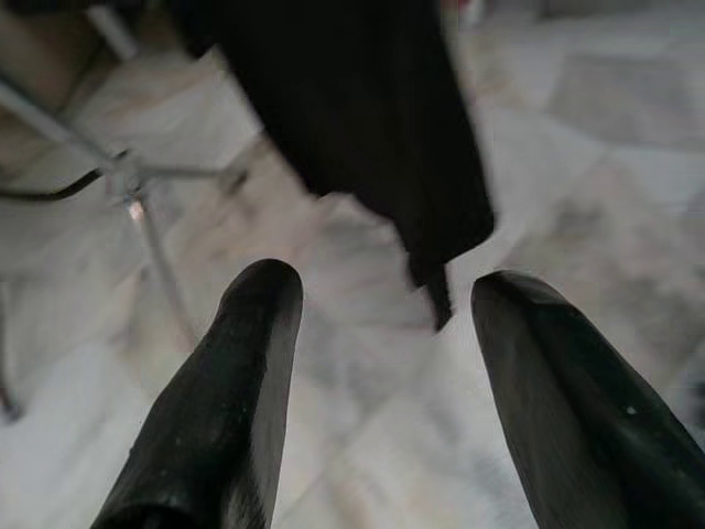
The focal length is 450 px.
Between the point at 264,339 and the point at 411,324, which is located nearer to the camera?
the point at 264,339

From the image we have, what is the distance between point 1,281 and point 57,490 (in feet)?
1.57

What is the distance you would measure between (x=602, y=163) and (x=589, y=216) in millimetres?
118

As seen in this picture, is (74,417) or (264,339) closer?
(264,339)

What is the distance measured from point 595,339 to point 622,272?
2.694 feet

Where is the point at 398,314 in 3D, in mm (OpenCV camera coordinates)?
(72, 87, 792)

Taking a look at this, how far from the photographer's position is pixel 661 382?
2.236ft

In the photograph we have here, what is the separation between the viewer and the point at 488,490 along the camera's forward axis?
2.105 feet

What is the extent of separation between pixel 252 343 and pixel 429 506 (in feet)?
2.24

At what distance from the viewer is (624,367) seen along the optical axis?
6.5cm

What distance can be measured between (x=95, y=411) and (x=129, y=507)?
0.91 meters

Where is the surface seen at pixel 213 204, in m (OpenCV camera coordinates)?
(-0.309, -0.130, 0.962)

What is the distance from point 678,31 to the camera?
0.96 meters

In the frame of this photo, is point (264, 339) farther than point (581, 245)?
No

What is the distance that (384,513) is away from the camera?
653mm

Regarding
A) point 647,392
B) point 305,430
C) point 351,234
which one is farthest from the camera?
point 351,234

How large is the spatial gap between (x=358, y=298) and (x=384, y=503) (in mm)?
332

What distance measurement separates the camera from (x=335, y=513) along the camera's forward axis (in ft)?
2.18

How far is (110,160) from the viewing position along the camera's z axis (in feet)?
2.04

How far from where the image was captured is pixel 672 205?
80.6 cm

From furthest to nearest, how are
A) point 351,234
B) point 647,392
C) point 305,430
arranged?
point 351,234 → point 305,430 → point 647,392

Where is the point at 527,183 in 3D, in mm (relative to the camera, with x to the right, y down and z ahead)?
(325, -156, 860)

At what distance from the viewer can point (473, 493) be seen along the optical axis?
2.112 feet
